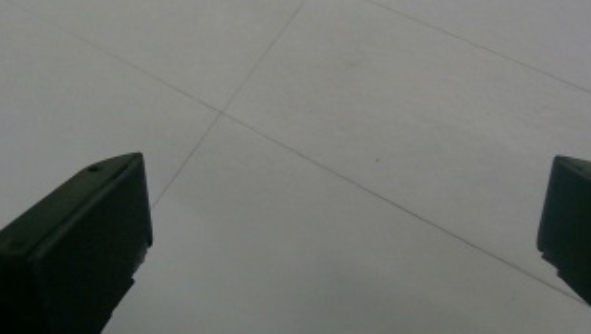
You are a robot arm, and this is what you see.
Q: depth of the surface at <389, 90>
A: 19cm
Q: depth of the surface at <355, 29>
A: 21cm
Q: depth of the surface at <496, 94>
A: 19cm
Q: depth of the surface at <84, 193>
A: 7cm
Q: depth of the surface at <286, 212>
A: 18cm
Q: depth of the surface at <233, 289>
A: 17cm
